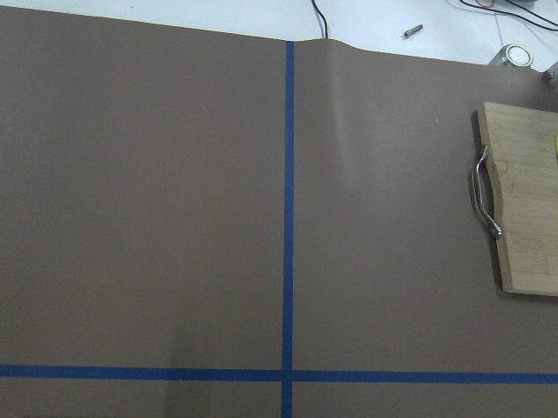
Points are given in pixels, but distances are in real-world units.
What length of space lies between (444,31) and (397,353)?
58.1 centimetres

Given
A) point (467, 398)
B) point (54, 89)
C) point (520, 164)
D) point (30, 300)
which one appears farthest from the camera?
point (520, 164)

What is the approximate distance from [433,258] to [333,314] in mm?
132

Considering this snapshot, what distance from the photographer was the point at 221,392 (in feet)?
1.21

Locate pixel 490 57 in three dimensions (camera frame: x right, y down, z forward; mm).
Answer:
(370, -271, 709)

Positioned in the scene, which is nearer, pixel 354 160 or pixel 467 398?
pixel 467 398

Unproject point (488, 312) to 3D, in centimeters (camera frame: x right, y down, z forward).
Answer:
(22.3, 10.8, 43.2)

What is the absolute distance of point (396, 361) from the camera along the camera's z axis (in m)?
0.40

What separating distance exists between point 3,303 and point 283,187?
0.945 feet

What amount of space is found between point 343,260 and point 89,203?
0.27 metres

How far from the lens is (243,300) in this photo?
1.305 feet

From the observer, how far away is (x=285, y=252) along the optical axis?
42.1 centimetres

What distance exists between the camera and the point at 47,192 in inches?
15.94

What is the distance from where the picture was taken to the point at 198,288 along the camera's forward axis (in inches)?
15.56

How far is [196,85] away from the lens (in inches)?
18.63

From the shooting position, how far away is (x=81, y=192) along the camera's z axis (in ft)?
1.35

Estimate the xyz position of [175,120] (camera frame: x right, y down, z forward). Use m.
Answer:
(-0.116, -0.102, 0.454)

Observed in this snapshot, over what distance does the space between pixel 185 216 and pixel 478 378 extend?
1.112ft

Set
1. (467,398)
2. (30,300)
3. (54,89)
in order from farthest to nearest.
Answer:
(54,89) → (467,398) → (30,300)

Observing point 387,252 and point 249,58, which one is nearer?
point 387,252

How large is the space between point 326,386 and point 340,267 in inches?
4.55

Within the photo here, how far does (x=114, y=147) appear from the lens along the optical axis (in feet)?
1.42

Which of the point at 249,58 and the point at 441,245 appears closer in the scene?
the point at 441,245
